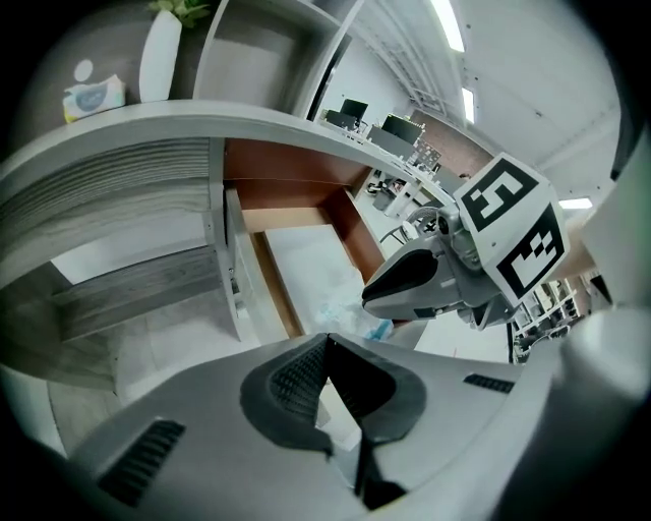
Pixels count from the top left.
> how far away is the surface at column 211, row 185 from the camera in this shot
4.1 in or so.
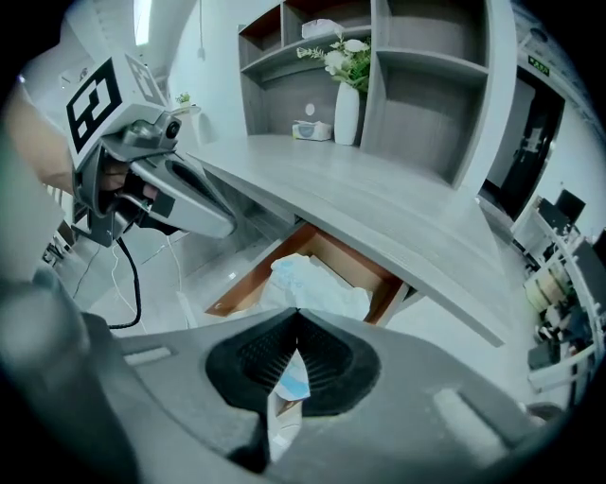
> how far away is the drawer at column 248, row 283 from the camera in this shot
8.6 in or so.
